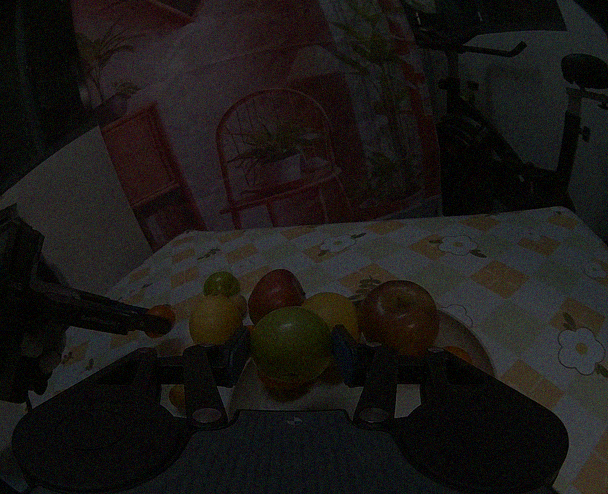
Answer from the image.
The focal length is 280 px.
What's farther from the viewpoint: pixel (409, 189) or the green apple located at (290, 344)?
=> Pixel (409, 189)
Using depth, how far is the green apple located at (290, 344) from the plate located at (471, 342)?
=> 0.146 meters
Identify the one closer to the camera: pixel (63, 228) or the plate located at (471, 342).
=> The plate located at (471, 342)
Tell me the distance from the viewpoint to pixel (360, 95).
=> 0.889 meters
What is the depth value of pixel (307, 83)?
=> 0.821 meters
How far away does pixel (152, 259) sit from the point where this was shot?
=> 0.612 meters
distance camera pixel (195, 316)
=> 0.266 meters
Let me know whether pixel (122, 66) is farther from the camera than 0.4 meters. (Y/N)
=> Y
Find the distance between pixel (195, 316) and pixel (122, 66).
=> 0.883 meters
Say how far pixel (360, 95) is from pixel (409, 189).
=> 0.448 meters
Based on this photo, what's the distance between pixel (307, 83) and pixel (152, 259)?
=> 0.746 meters
